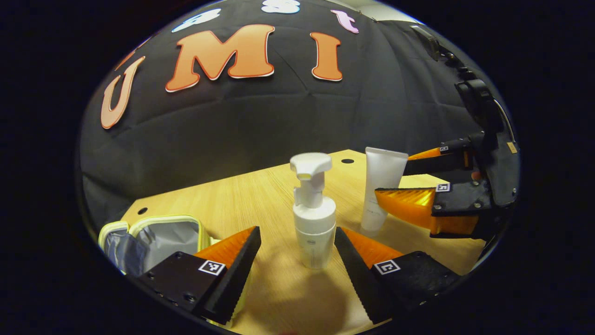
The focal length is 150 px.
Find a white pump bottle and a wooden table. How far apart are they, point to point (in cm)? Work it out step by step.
White pump bottle: at (314, 213), depth: about 13.0 cm
Wooden table: at (260, 195), depth: about 42.2 cm
Difference across the image: about 12.8 cm
Depth difference = 42.2 - 13.0 = 29.2 cm
Straight-line distance = sqrt(difference across the image^2 + depth difference^2) = sqrt(12.8^2 + 29.2^2) = 31.9 cm
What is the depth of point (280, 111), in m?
0.515
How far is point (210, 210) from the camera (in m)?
0.356
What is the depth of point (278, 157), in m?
0.606
